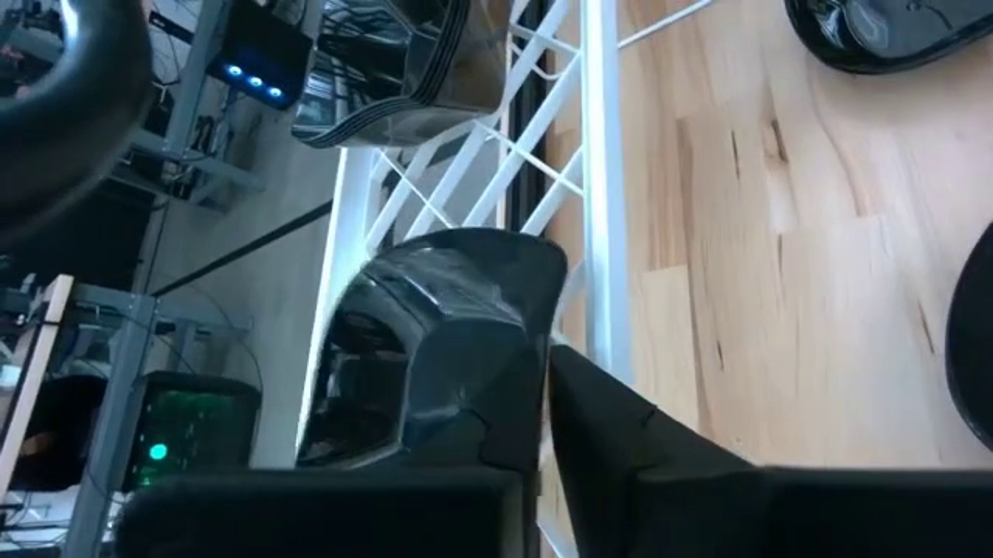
**Question:** How much more forward travel do the fingers need to be level with the white lattice rack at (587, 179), in cm?
**Answer:** 3.7 centimetres.

**Question:** To point the jaws dead-on at the white lattice rack, how much should they move horizontally and vertically in the gripper's own frame, in cm?
**Answer:** Right by 1.3 centimetres, up by 3.6 centimetres.

